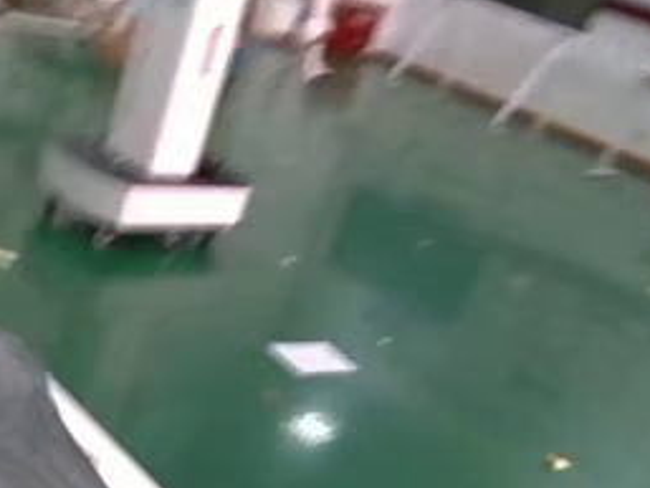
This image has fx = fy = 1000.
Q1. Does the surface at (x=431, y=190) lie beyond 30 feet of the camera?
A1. Nope.

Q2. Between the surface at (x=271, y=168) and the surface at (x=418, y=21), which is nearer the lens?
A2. It looks like the surface at (x=271, y=168) is nearer.

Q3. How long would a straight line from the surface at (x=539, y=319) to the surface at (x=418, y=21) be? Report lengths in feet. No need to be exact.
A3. Just about 15 feet.

